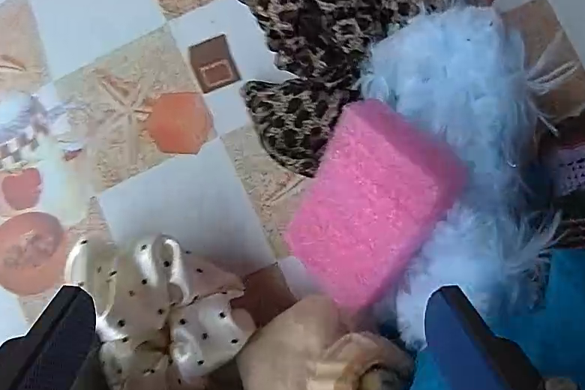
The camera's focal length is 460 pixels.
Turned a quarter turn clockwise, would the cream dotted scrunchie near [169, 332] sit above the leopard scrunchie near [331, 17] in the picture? yes
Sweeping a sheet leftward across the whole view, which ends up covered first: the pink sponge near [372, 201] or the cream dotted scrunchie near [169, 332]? the pink sponge
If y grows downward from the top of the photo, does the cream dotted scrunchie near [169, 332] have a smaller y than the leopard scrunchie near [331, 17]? no
